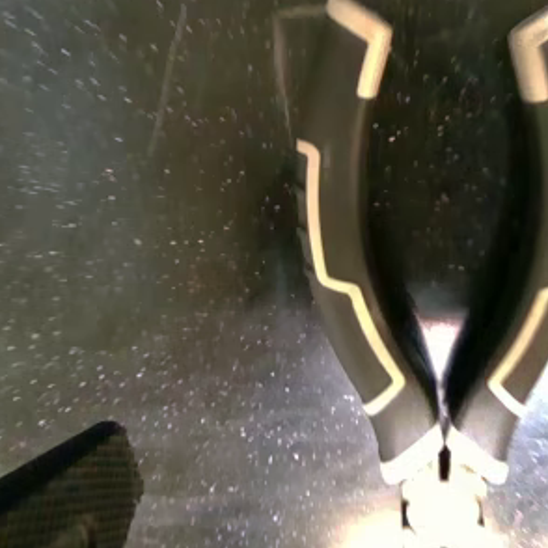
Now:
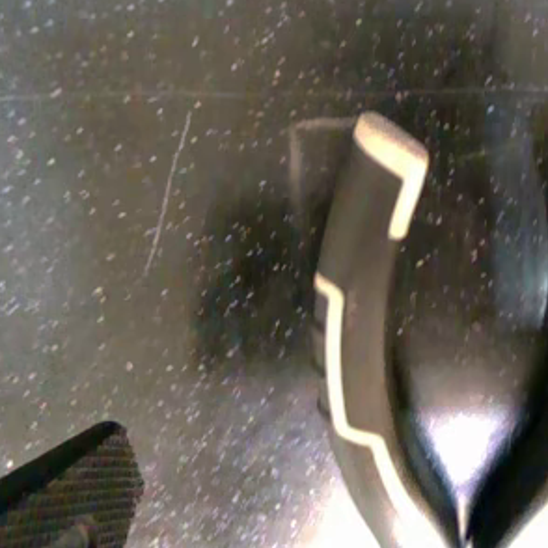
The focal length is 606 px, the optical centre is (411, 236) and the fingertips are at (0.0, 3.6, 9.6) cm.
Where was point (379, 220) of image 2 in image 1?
[349, 84]
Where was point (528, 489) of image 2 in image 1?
[493, 337]
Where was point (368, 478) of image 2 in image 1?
[348, 326]
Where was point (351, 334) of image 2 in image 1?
[327, 187]
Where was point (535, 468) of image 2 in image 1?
[498, 321]
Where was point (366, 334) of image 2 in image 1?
[341, 188]
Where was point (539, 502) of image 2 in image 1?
[502, 349]
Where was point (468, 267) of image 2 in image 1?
[435, 142]
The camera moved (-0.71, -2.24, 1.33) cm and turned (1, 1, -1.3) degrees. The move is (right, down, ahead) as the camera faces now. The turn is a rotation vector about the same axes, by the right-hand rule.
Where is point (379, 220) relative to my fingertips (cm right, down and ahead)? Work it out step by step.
Match in image 1: (349, 84)
Lens distortion: small
Corrected for the turn = (349, 84) rotated by (-1, -1, 1.3) degrees = (342, 93)
Shift in y = 93 - 220 = -127 px
Pixels from centre = 93 - 236 = -143 px
Depth = (focal length * move down - pixels from centre * move ahead) / shift = (606 * (-2.24) - (-143) * 1.33) / (-127) = (-1357.44 - (-190.19)) / (-127) = -1167.25 / (-127) = 9.2 cm
Right of the camera = (x - centre x) * depth / focal length = (379 - 411) * 9.2 / 606 = -0.5 cm
Down from the camera = (y - centre y) * depth / focal length = (220 - 236) * 9.2 / 606 = -0.2 cm
Offset = (right, down, depth) - fingertips = (-0.5, -0.2, 9.2) - (0.0, 3.6, 9.6) = (-0.5, -3.8, -0.4) cm
Between the fingers? no
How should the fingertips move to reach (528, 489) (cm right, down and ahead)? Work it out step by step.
Match in image 1: (493, 337)
Lens distortion: small
Corrected for the turn = (493, 337) rotated by (-1, -1, 1.3) degrees = (480, 349)
Shift in y = 349 - 489 = -140 px
Pixels from centre = 349 - 236 = 113 px
Depth = (focal length * move down - pixels from centre * move ahead) / shift = (606 * (-2.24) - 113 * 1.33) / (-140) = (-1357.44 - 150.29) / (-140) = -1507.73 / (-140) = 10.8 cm
Right of the camera = (x - centre x) * depth / focal length = (528 - 411) * 10.8 / 606 = 2.1 cm
Down from the camera = (y - centre y) * depth / focal length = (489 - 236) * 10.8 / 606 = 4.5 cm
Offset = (right, down, depth) - fingertips = (2.1, 4.5, 10.8) - (0.0, 3.6, 9.6) = (2.1, 0.9, 1.2) cm
Between the fingers? maybe
